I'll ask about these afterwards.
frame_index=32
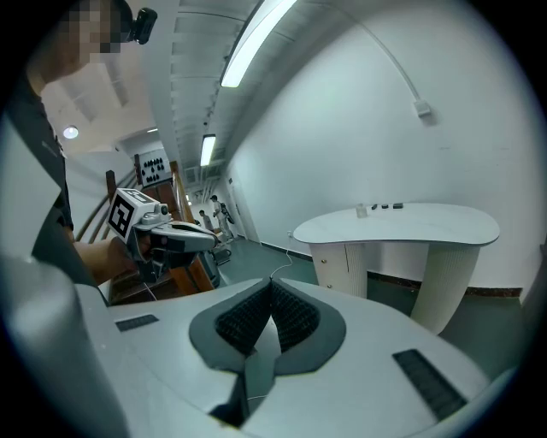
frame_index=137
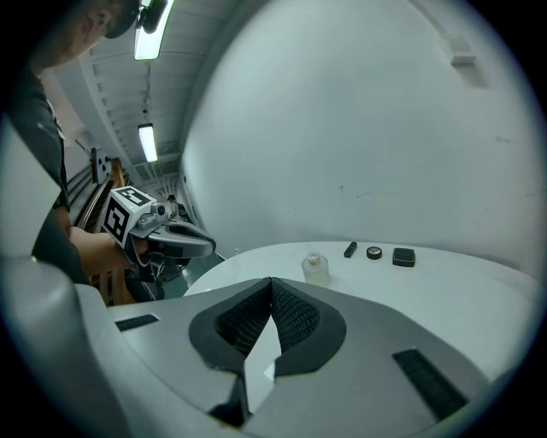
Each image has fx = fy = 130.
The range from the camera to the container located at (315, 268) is 30 cm.
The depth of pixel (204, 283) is 45 cm.
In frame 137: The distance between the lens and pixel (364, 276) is 29 cm.
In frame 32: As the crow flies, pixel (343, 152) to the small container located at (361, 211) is 54 cm.
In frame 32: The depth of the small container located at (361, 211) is 74 cm.
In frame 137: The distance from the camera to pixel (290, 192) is 62 cm.
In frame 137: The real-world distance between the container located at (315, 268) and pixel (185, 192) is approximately 380 cm.
